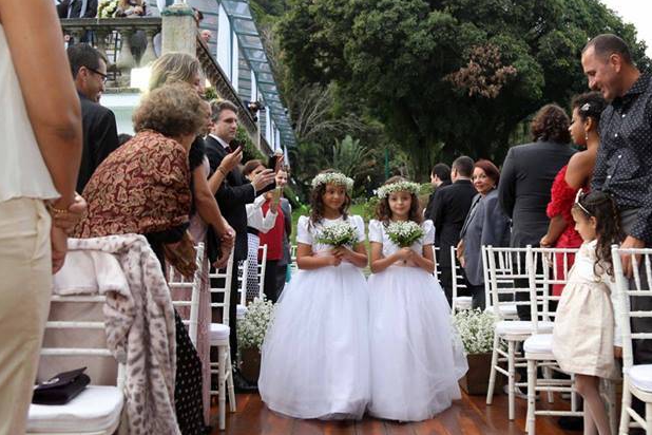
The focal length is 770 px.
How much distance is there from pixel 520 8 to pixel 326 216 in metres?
18.3

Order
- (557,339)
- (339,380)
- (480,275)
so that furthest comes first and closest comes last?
(480,275) → (339,380) → (557,339)

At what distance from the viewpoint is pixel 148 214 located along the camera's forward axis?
10.1ft

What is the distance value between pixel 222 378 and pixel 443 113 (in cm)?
1849

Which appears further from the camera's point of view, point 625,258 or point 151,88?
point 151,88

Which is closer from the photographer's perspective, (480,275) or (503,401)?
(503,401)

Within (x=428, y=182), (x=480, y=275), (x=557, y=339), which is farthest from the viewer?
(x=428, y=182)

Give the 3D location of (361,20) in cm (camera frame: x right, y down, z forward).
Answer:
(98, -543, 2133)

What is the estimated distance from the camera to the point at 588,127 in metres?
4.26

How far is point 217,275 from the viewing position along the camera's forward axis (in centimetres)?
475

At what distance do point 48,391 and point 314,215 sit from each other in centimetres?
296

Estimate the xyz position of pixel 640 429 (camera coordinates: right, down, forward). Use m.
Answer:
(1.57, 1.05, 3.81)

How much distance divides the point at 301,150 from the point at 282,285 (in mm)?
30946

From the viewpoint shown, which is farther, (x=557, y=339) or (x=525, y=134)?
(x=525, y=134)

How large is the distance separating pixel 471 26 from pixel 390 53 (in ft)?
7.48

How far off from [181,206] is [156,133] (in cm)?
34

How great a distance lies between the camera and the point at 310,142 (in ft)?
129

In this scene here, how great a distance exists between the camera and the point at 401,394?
4.72 m

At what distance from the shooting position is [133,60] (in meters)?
8.85

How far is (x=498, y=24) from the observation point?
841 inches

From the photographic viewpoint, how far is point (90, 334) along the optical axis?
9.28 feet

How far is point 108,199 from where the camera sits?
3069 mm

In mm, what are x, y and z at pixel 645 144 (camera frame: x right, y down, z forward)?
(1466, -337, 3512)
